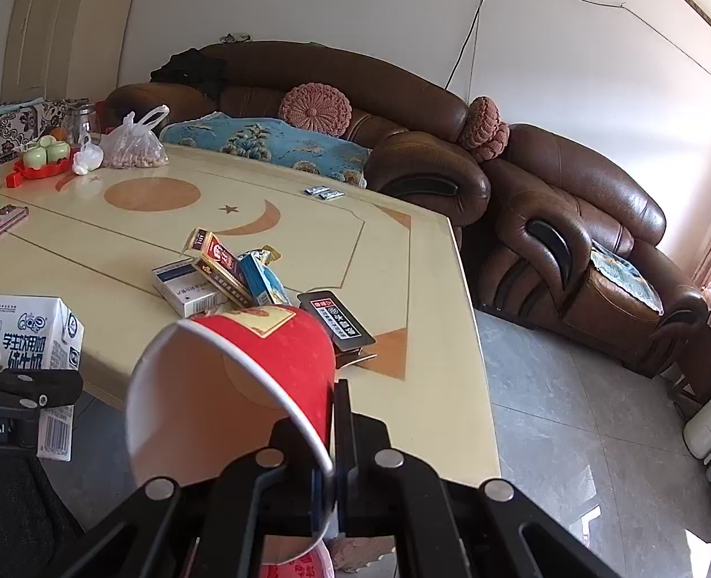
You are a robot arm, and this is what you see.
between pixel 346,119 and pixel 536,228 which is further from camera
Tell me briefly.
Pixel 346,119, I'd say.
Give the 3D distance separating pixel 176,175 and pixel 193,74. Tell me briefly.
Estimated: 130 cm.
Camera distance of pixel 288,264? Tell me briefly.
I'd estimate 51 cm.
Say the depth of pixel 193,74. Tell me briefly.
Pixel 193,74 sits about 151 cm away.
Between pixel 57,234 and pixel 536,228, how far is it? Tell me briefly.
Roughly 150 cm in a straight line.
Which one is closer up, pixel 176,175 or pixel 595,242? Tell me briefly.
That would be pixel 176,175.
